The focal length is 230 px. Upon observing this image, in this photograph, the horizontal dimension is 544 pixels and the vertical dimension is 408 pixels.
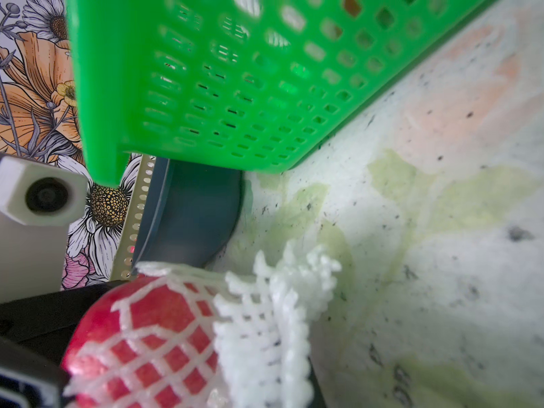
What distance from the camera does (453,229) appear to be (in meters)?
0.07

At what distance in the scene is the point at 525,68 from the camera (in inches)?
2.51

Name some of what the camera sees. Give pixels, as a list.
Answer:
- foam net [265,335]

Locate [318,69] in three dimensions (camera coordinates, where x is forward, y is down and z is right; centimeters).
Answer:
(8.2, -4.4, 1.7)

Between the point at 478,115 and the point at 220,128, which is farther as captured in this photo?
the point at 220,128

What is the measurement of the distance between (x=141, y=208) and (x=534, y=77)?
35.1 cm

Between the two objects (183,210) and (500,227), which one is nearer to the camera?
(500,227)

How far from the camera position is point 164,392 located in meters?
0.07

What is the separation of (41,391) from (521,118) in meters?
0.16

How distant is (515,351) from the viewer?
5.2cm

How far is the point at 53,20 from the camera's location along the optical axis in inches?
22.70

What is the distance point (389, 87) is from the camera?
0.334ft

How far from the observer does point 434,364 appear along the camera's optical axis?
0.06m

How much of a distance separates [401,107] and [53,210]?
19.7cm

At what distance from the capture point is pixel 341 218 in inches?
4.23

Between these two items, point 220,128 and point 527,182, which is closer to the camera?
point 527,182

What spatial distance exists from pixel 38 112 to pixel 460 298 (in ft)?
2.58

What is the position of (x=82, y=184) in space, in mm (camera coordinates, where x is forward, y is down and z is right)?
(159, -12, -124)
